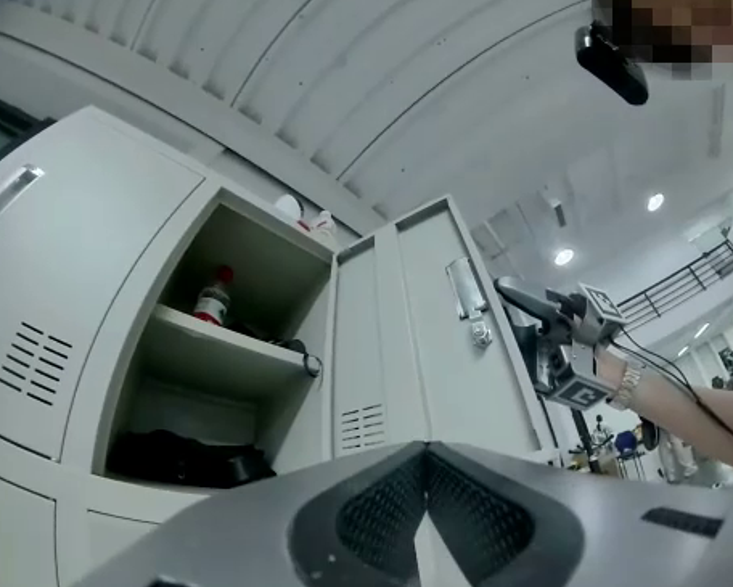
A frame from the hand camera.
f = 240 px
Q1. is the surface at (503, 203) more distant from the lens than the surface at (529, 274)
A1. no

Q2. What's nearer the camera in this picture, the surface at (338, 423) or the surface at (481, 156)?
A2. Going with the surface at (338, 423).

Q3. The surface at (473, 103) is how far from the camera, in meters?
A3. Roughly 1.06 m.

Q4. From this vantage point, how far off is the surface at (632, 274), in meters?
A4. Its depth is about 3.64 m.

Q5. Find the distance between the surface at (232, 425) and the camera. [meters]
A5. Somewhere near 0.52 m.

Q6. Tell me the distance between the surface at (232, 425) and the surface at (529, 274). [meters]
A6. 6.06 m or so.

